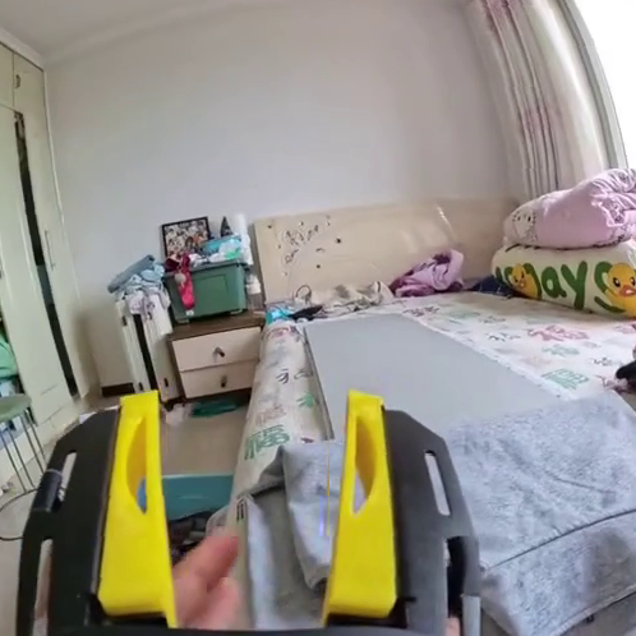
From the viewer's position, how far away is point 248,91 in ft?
8.042

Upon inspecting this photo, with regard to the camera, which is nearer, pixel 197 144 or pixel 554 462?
pixel 554 462

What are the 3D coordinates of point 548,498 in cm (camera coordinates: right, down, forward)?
(33.4, 22.8, 41.2)

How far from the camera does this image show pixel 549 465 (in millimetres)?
485

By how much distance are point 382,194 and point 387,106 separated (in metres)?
0.715

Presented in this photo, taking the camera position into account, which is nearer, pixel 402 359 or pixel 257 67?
pixel 402 359

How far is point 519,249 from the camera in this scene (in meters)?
2.102

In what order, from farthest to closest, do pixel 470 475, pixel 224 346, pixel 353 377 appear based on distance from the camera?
pixel 224 346 → pixel 353 377 → pixel 470 475

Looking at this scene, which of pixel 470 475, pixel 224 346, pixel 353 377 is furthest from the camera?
pixel 224 346

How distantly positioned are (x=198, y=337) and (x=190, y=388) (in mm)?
370

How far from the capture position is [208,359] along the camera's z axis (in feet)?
7.281

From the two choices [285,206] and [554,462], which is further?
[285,206]

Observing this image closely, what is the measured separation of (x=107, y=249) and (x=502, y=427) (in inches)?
111.32

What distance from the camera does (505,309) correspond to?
1804mm

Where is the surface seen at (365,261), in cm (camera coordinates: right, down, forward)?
(35.4, -41.6, 265.7)

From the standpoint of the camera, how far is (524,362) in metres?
1.039

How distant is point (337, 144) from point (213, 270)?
1303 mm

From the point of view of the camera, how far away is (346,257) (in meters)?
2.641

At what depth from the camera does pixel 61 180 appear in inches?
93.15

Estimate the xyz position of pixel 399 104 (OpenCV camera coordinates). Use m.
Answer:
(0.672, -1.659, 2.579)

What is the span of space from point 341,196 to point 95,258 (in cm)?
195.7

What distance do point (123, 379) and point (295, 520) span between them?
2715 millimetres

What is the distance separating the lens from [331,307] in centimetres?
220.7
